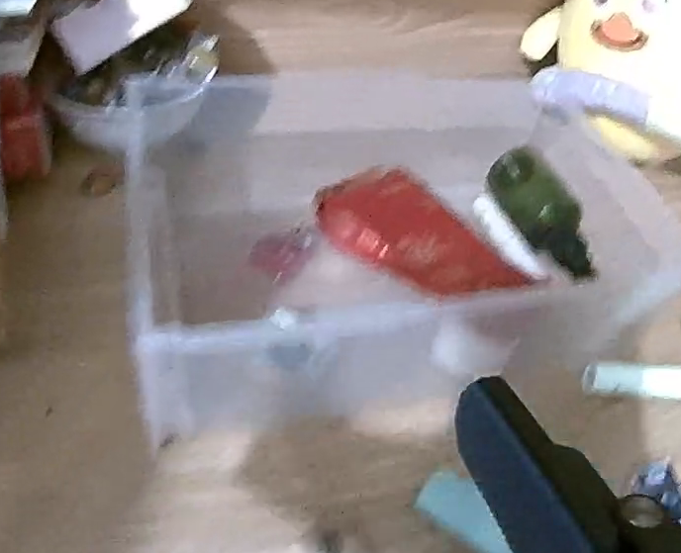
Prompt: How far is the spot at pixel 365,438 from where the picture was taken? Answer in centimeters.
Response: Approximately 25.8 centimeters.

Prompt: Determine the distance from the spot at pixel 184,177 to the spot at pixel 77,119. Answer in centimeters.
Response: Approximately 7.0 centimeters.

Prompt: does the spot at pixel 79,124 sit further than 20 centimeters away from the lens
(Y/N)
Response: Y.

